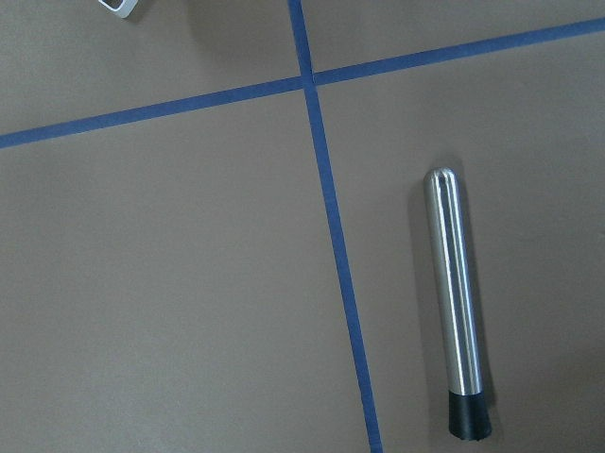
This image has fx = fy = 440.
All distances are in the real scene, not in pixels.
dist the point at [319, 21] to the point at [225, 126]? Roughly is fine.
11 cm
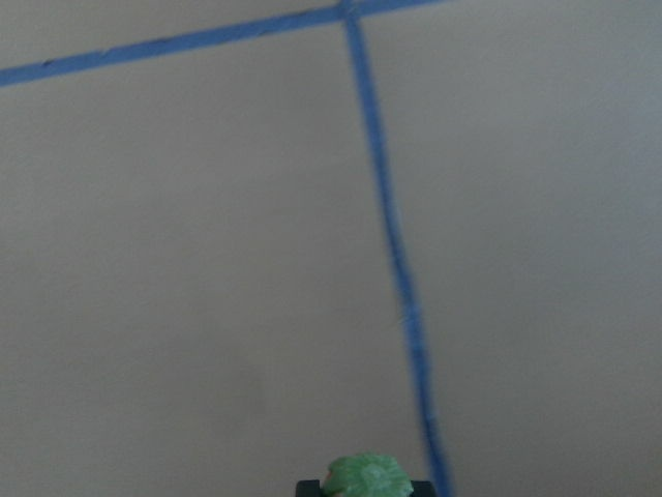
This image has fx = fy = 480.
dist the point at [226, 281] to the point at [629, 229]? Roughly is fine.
21 cm
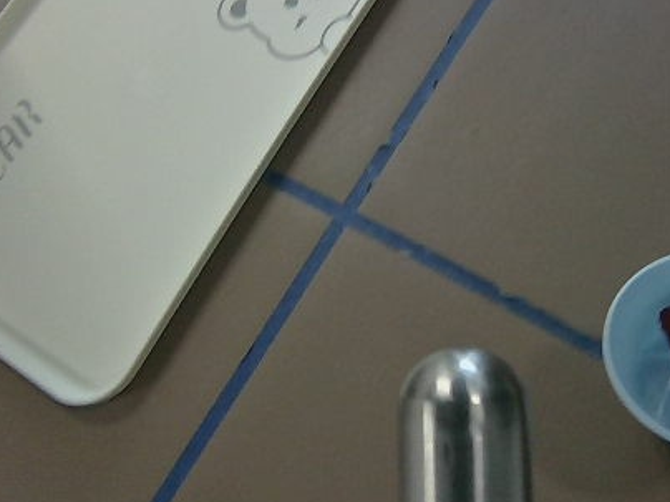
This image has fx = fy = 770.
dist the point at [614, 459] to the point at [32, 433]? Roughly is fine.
33 cm
